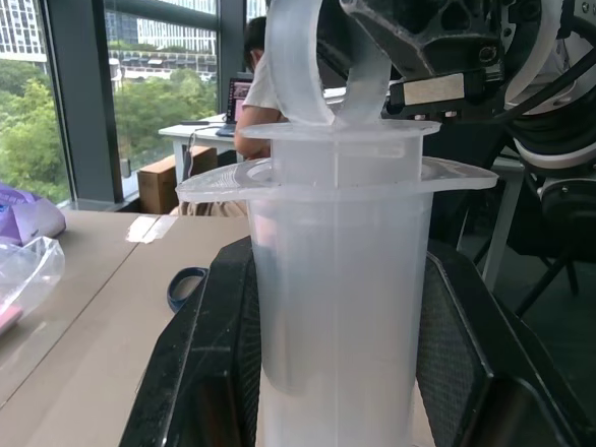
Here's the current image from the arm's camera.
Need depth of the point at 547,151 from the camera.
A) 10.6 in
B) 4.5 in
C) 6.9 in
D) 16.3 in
A) 10.6 in
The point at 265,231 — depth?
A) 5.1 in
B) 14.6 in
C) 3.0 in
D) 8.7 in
C) 3.0 in
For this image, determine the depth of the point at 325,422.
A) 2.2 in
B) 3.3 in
B) 3.3 in
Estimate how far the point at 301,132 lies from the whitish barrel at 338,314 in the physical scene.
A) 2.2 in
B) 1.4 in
B) 1.4 in
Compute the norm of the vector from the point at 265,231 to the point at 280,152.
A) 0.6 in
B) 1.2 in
A) 0.6 in
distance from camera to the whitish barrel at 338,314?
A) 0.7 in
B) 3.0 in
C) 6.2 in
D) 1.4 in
B) 3.0 in
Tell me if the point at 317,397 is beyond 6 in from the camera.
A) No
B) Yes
A) No
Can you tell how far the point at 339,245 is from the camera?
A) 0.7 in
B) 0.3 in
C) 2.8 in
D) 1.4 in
C) 2.8 in
